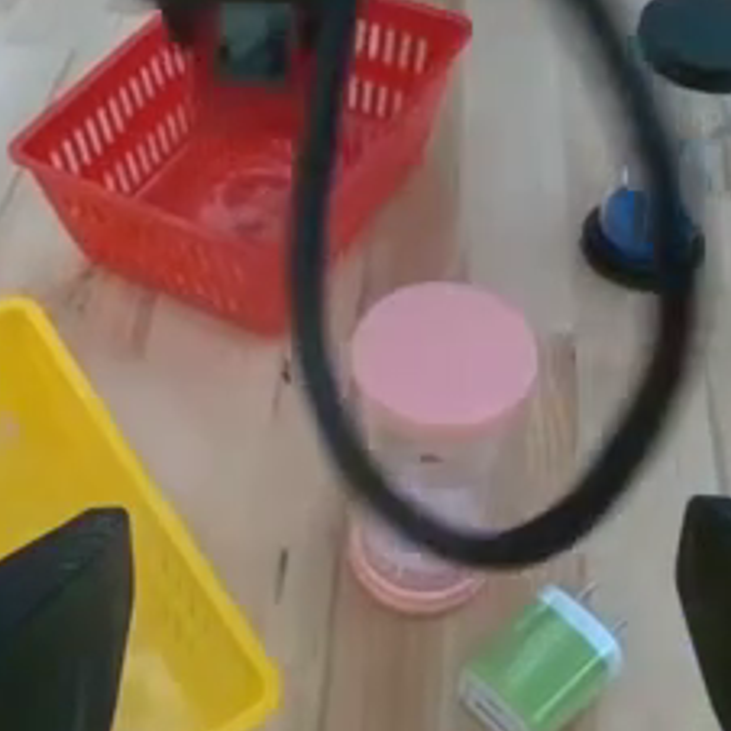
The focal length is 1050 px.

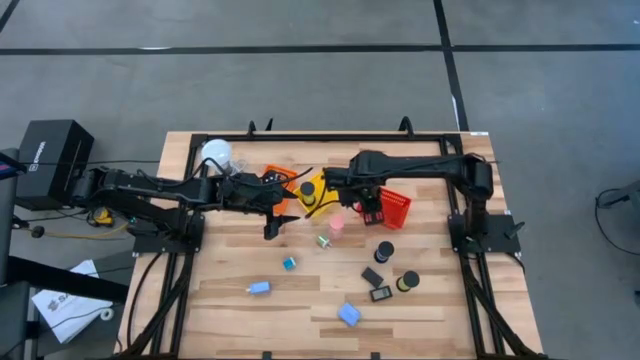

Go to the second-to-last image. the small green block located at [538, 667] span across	29 mm
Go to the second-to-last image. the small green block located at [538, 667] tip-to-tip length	41 mm
